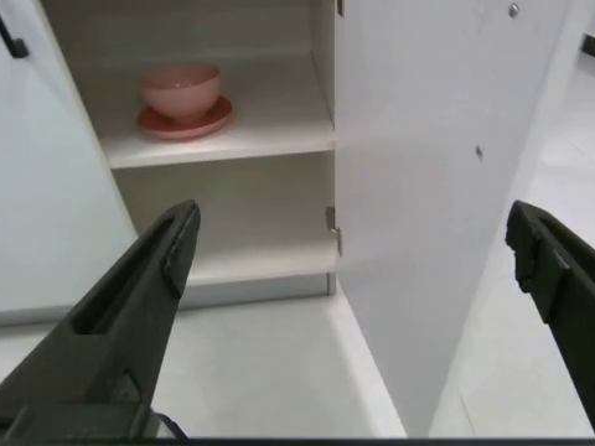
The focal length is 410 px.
- the point at (94,305) camera range: 8.7 cm.
- the bowl near (181,91)-the point at (317,58) closer to camera: The bowl near (181,91).
- Distance (the point at (262,297), the bowl near (181,91)): 47.1 cm.
- measured depth of the point at (86,377): 6.8 cm.
- the point at (384,143) z-depth: 46.4 cm.
